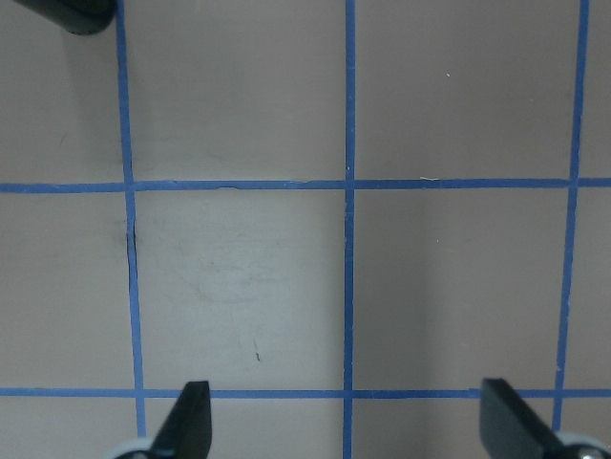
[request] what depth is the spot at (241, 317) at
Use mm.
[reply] 495 millimetres.
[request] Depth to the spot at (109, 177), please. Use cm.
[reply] Roughly 47.9 centimetres.
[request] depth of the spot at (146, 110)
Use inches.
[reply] About 18.5 inches.
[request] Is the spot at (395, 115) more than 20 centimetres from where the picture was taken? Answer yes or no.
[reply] Yes.
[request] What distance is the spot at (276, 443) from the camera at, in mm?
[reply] Roughly 512 millimetres from the viewpoint.
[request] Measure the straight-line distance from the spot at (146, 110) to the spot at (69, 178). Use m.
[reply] Around 0.113 metres.
